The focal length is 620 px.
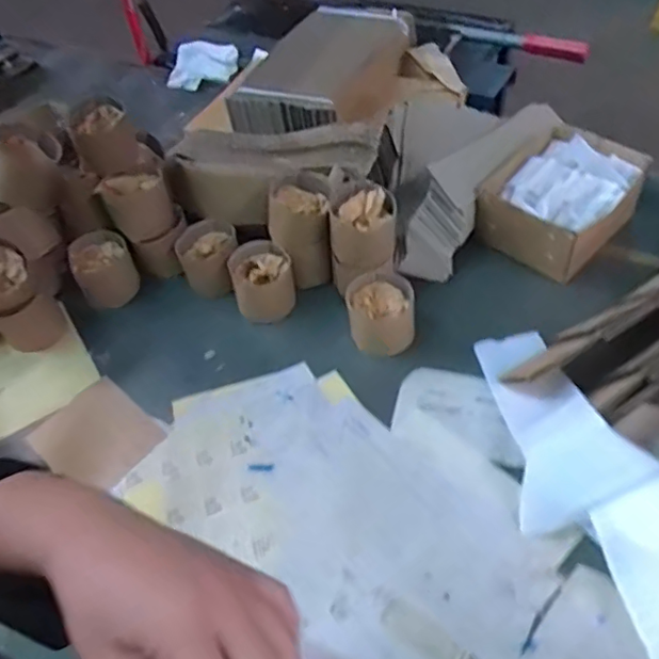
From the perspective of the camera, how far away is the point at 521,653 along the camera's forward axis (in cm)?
54.2

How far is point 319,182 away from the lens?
31.41 inches

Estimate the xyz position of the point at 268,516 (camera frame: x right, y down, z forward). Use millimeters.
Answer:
(-64, 197, 651)

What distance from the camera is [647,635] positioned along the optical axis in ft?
1.726

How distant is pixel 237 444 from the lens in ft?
2.317

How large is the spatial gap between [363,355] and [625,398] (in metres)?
0.294

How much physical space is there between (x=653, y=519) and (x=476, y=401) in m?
0.218

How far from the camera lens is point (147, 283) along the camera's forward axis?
945 millimetres

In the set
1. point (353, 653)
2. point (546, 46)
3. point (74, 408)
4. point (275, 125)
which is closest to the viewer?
point (353, 653)

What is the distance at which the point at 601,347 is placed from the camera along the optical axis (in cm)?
68.4

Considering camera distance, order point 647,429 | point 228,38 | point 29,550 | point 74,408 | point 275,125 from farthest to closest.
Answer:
point 228,38 > point 275,125 > point 74,408 > point 647,429 > point 29,550

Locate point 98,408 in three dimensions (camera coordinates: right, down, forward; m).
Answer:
(-0.282, 0.097, 0.757)

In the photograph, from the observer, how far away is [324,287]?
847 mm

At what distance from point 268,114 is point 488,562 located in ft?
2.434

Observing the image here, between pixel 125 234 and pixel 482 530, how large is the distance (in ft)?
2.084

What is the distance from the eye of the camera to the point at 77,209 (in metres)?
0.858

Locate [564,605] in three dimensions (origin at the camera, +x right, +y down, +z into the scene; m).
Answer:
(0.213, 0.250, 0.566)

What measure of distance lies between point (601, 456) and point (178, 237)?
1.944ft

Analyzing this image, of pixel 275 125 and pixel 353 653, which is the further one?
pixel 275 125

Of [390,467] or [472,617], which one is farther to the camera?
[390,467]

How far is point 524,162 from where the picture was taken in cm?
87.8

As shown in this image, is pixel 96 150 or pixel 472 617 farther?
pixel 96 150

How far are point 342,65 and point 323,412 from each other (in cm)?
58.9
